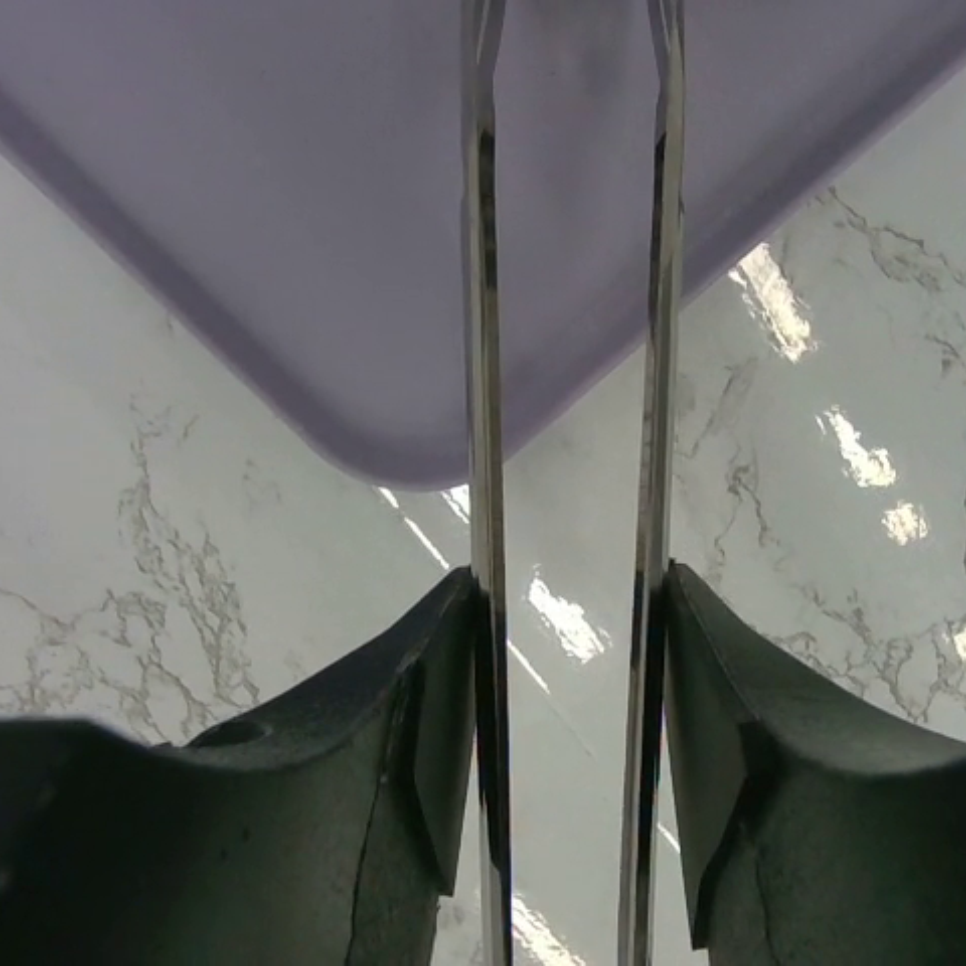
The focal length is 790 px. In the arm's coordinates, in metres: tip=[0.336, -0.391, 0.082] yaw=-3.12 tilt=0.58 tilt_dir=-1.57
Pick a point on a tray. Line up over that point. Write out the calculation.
Tray: pixel (254, 149)
Going straight down, the gripper lands at: (568, 481)
Gap right in the image ~ -0.072 m
Gap up in the image ~ 0.083 m
Image right, in the arm's axes = (cos(yaw), sin(yaw)) = (cos(-3.12), sin(-3.12)) = (-1.000, -0.022)
Image up, in the arm's axes = (-sin(yaw), cos(yaw)) = (0.022, -1.000)
Move = gap right * image right + gap up * image up = -0.072 * (-1.000, -0.022) + 0.083 * (0.022, -1.000) = (0.074, -0.081) m
Target = tip + move = (0.336, -0.391) + (0.074, -0.081) = (0.410, -0.472) m
Distance to move = sqrt(0.074**2 + (-0.081)**2) = 0.110 m
Lined up before the move (within 0.02 m)? 0.110 >= 0.02, so no
